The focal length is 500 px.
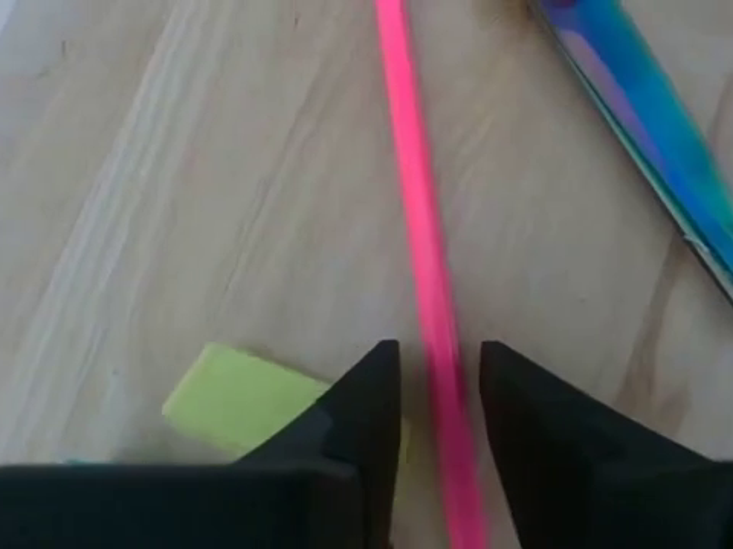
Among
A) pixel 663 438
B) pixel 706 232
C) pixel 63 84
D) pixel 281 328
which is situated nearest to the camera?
pixel 663 438

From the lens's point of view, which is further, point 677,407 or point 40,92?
point 40,92

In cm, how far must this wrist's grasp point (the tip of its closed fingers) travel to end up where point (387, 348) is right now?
1.5

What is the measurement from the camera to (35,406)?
4.84 inches

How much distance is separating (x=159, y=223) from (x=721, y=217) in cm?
12.4

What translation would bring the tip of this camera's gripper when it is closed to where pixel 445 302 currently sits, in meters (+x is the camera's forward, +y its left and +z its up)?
(-0.003, 0.000, 0.014)

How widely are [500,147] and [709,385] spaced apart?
66 mm

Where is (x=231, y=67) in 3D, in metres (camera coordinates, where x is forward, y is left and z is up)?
(0.125, 0.033, 0.051)

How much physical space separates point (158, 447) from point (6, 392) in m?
0.04

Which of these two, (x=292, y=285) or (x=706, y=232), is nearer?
(x=706, y=232)

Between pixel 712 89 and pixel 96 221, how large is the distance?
0.15m

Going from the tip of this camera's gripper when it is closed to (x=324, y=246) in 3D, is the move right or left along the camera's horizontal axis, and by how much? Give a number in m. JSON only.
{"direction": "left", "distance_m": 0.027}

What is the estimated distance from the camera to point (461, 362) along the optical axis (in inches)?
4.14

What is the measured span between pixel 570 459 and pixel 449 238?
0.06 m

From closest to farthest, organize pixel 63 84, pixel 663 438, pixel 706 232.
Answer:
pixel 663 438 → pixel 706 232 → pixel 63 84

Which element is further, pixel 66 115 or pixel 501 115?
pixel 66 115

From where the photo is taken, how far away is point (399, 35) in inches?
4.56

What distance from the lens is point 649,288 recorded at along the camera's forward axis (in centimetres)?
10.0

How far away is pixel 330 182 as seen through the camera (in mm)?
116

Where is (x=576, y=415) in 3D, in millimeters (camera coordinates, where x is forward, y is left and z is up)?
(69, -30, -20)

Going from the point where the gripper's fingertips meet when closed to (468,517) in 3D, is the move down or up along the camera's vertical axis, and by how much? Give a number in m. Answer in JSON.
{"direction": "down", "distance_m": 0.029}

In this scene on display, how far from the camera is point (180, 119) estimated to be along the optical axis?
12.6 centimetres

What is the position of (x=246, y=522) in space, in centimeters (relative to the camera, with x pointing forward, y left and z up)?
(3.7, 0.9, -1.9)

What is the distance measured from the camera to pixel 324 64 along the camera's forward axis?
12.0 cm

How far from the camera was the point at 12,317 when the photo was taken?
127mm

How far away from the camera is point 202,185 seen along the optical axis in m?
0.12

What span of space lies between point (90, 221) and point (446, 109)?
0.09m
